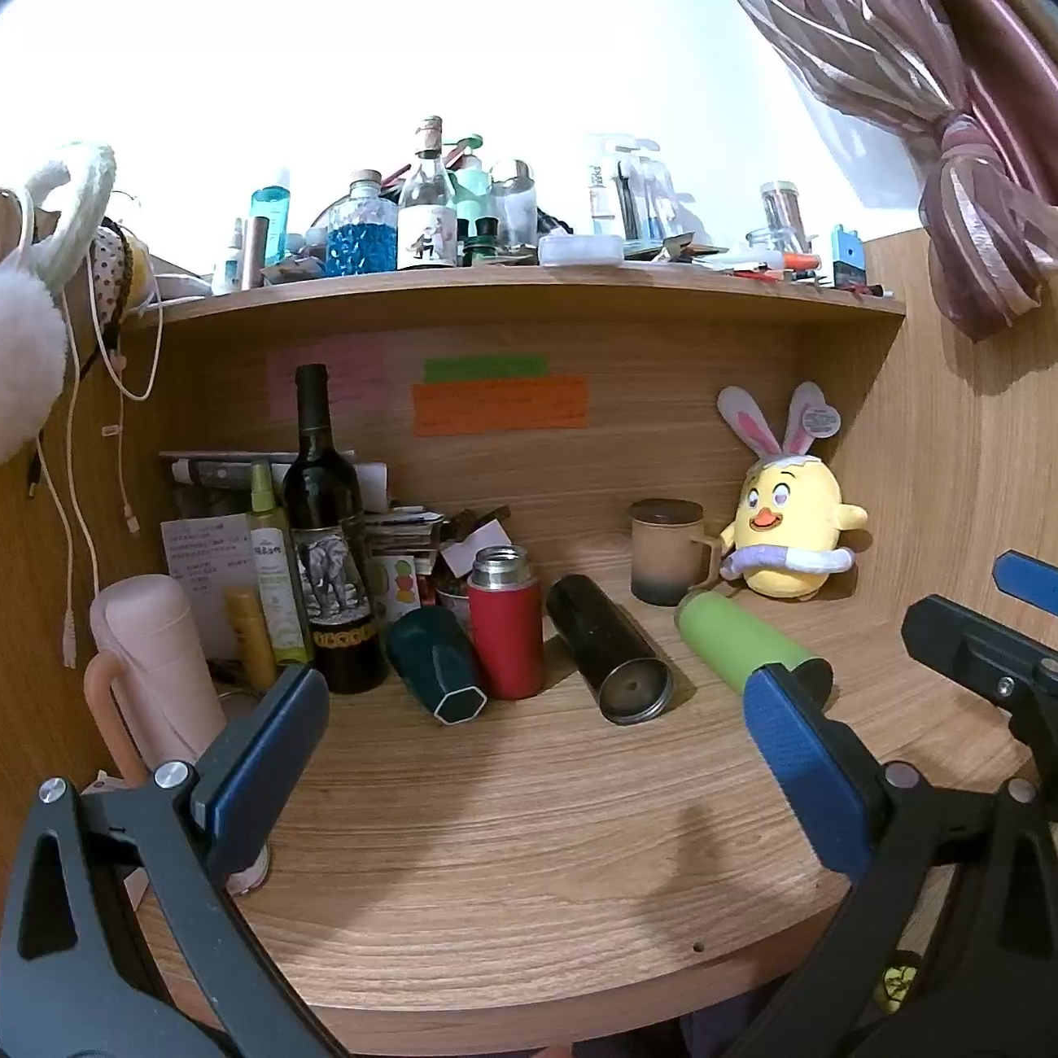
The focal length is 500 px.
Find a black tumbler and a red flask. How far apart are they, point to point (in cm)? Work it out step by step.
Black tumbler: pixel (629, 681), depth ~ 37.2 cm
Red flask: pixel (503, 585), depth ~ 39.2 cm
Offset in the image plane ~ 12.3 cm
Depth offset = 39.2 - 37.2 = 2.0 cm
Straight-line distance = sqrt(offset in the image plane**2 + depth offset**2) = sqrt(12.3**2 + 2.0**2) = 12.5 cm
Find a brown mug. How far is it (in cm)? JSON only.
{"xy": [670, 538], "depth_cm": 55.5}
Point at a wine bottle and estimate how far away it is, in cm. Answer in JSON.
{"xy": [322, 494], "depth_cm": 38.3}
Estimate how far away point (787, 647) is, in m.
0.351
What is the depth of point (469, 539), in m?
0.533
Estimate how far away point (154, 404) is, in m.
0.362
